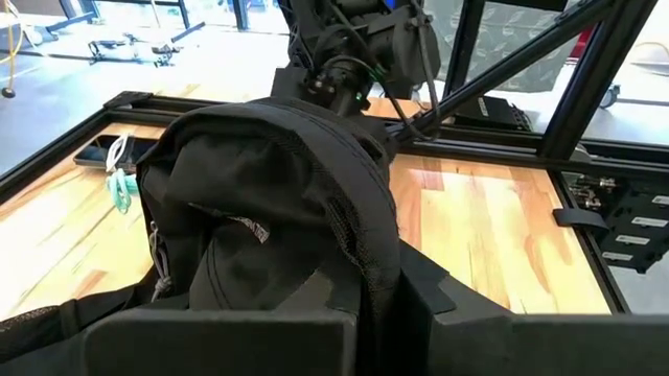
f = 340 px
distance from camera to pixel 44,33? approx. 2.90 m
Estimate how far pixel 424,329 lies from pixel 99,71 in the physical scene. approx. 3.26 m
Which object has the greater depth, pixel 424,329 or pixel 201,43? pixel 201,43
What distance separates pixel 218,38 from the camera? approx. 3.08 m
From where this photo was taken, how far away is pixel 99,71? approx. 2.58 m
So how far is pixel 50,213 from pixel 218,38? approx. 3.10 m
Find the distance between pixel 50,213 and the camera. approx. 0.43 m
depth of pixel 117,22 approx. 3.11 m
